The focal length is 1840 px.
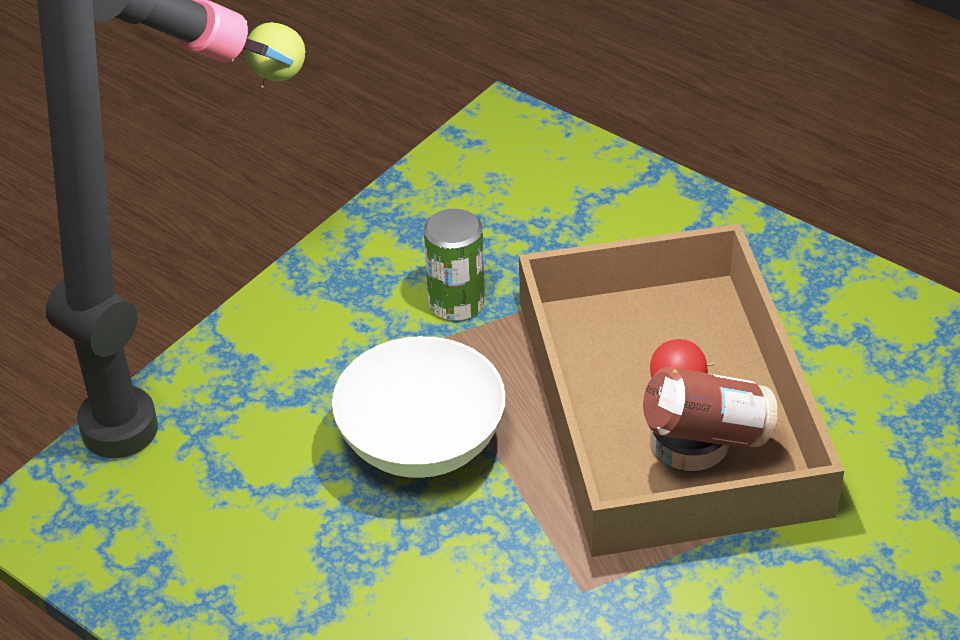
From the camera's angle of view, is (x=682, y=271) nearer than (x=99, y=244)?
No

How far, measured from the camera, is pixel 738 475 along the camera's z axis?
195.3cm

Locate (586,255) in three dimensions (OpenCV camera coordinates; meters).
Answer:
(0.122, -0.074, 2.104)

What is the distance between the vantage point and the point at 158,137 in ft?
11.588

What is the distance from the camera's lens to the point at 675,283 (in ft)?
7.094

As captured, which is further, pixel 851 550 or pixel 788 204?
pixel 788 204

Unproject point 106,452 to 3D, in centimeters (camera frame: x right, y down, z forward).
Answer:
(-40.2, 14.3, 198.6)

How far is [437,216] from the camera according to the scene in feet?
6.817

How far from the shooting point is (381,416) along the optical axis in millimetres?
2017

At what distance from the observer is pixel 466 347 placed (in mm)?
2006

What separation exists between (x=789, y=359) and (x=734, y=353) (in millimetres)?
117

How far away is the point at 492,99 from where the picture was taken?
2.421 metres

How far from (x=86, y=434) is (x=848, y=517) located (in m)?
0.812

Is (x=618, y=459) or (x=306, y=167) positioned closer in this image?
(x=618, y=459)

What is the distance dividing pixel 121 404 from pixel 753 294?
709mm

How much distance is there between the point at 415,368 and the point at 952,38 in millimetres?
2041

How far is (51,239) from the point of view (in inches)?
131.25

